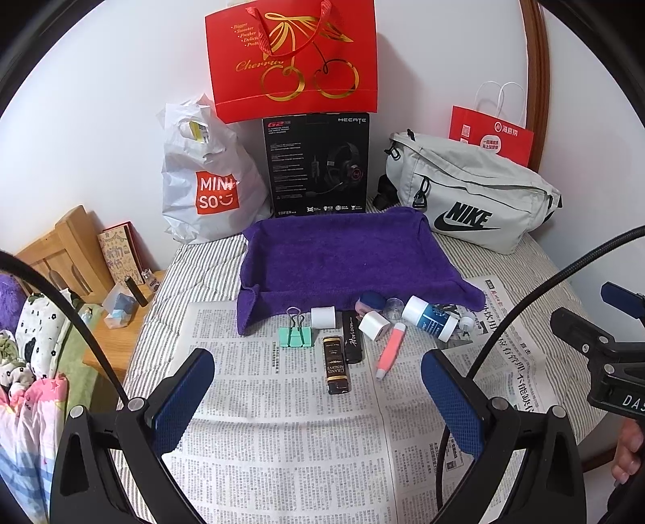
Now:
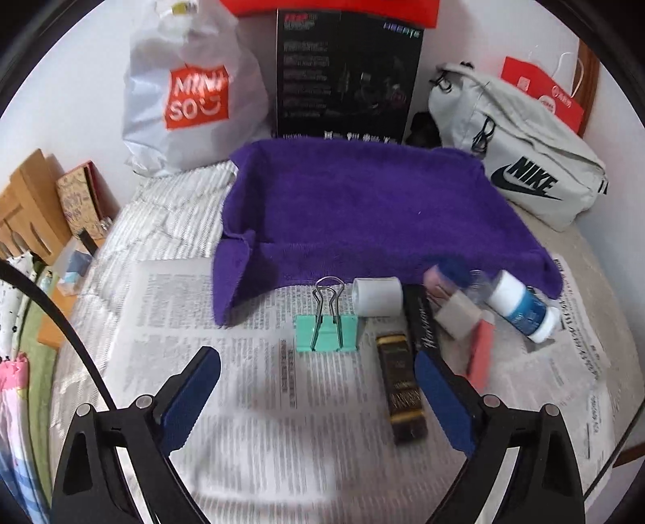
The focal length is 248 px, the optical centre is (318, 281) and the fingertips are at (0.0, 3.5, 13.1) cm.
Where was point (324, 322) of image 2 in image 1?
[294, 331]
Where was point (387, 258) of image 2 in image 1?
[338, 297]
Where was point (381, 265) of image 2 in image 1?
[334, 301]
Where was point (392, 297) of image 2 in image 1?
[329, 317]
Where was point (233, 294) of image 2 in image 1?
[247, 320]
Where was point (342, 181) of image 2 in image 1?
[316, 249]
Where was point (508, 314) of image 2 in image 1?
[417, 323]
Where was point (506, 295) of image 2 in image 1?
[412, 312]
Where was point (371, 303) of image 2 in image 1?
[317, 321]
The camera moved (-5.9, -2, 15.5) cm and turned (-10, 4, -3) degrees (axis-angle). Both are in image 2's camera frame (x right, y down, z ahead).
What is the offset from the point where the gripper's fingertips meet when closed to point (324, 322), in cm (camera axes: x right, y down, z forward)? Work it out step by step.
In image 1: (294, 331)
Lens distortion: small
With the camera's turn undone = (294, 331) rotated by (10, -4, 3) degrees = (276, 286)
Shift in x = 276 − 324 = -48 px
Pixels from centre = 276 − 318 = -42 px
Depth = (focal length × move right − pixels from centre × move ahead) / shift = (248 × (-5.9) − (-42) × 15.5) / (-48) = (-1463.2 − (-651)) / (-48) = -812.2 / (-48) = 16.9 cm
Right of the camera = (x − centre x) × depth / focal length = (324 − 318) × 16.9 / 248 = 0.4 cm
Down from the camera = (y − centre y) × depth / focal length = (322 − 281) × 16.9 / 248 = 2.8 cm
From the fingertips = (right, down, depth) − fingertips = (0.4, 2.8, 16.9) − (0.0, 3.5, 13.1) = (0.4, -0.7, 3.8) cm
If I closed now, would that point be between the fingertips? no
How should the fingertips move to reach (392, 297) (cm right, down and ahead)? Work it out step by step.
In image 1: (329, 317)
Lens distortion: small
With the camera's turn undone = (329, 317) rotated by (10, -4, 3) degrees = (311, 274)
Shift in x = 311 − 392 = -81 px
Pixels from centre = 311 − 318 = -7 px
Depth = (focal length × move right − pixels from centre × move ahead) / shift = (248 × (-5.9) − (-7) × 15.5) / (-81) = (-1463.2 − (-108.5)) / (-81) = -1354.7 / (-81) = 16.7 cm
Right of the camera ≈ 5.2 cm
Down from the camera ≈ 1.1 cm
From the fingertips = (right, down, depth) − fingertips = (5.2, 1.1, 16.7) − (0.0, 3.5, 13.1) = (5.2, -2.4, 3.6) cm
If I closed now, would that point be between the fingertips? no
